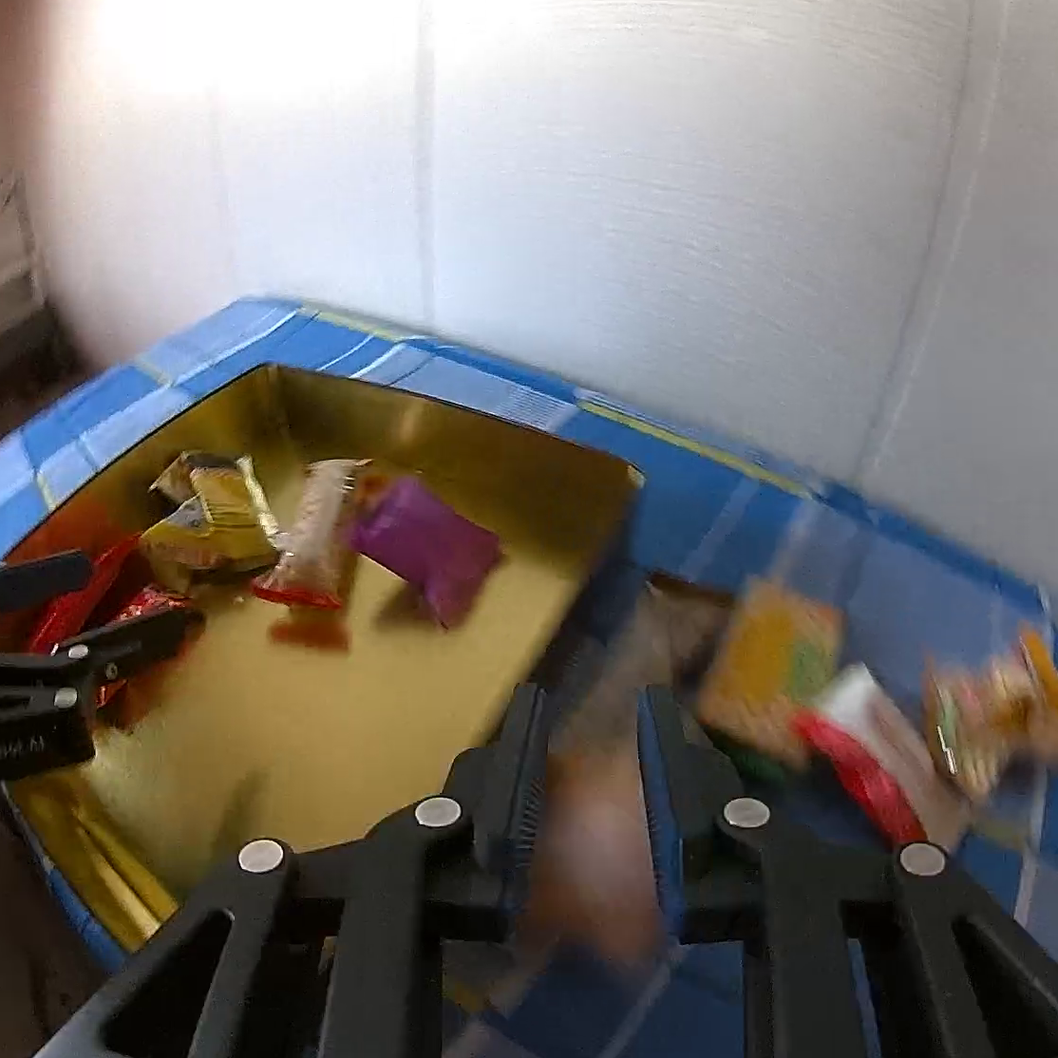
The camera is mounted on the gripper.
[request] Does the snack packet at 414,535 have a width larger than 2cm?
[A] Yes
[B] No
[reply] [A]
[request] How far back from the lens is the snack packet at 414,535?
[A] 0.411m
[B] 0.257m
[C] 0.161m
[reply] [B]
